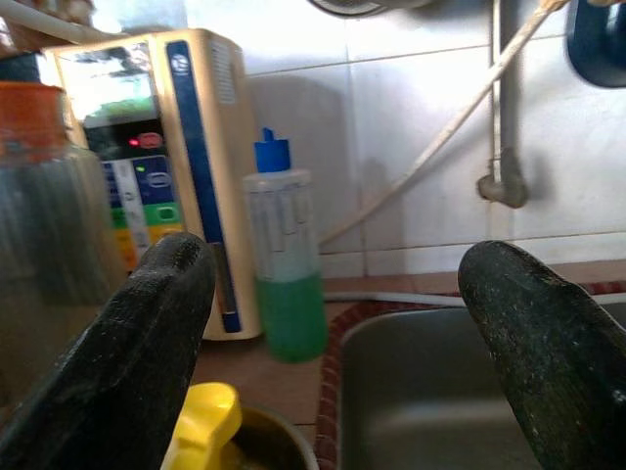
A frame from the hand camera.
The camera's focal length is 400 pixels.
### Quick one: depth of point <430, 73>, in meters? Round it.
approximately 0.45 meters

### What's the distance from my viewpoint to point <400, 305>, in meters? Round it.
approximately 0.45 meters

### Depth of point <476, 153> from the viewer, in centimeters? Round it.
approximately 47 centimeters

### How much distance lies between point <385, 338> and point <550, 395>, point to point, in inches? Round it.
approximately 15 inches

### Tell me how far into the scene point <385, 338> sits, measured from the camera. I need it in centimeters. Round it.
approximately 43 centimeters

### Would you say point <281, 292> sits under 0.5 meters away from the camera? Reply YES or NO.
YES

